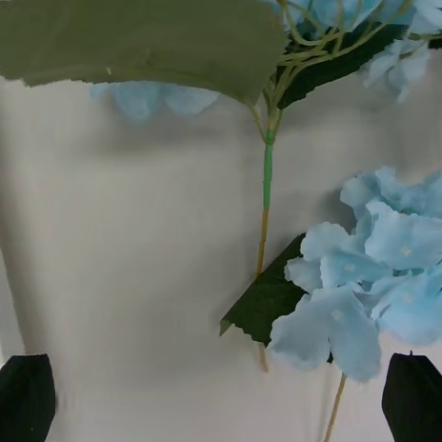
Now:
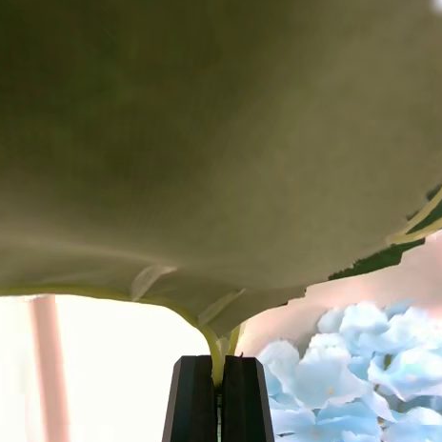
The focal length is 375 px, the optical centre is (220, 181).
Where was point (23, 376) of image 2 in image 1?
out of view
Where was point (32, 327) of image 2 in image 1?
out of view
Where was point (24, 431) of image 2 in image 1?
out of view
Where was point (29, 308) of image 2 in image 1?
out of view
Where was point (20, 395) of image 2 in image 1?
out of view
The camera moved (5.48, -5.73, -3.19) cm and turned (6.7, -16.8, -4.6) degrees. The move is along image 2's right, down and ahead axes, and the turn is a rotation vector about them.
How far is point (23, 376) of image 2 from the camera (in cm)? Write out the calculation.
Match in image 1: out of view, so can't triangulate
Depth ≈ 24.2 cm
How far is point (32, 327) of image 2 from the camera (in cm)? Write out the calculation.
Match in image 1: out of view, so can't triangulate
Depth ≈ 24.4 cm
